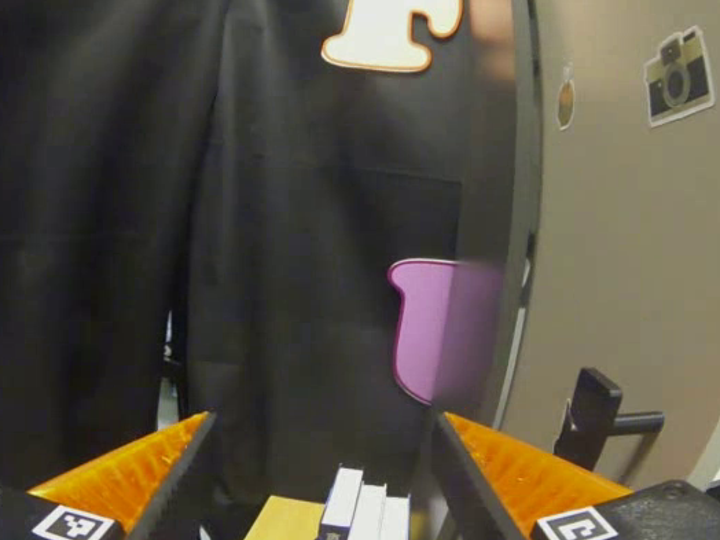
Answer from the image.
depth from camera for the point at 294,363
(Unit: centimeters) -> 72.0
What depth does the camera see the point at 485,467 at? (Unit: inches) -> 4.4
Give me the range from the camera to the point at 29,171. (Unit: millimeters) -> 301
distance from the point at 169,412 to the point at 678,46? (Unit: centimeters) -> 81.2
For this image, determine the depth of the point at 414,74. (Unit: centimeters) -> 62.2
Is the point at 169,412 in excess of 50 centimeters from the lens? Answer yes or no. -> Yes
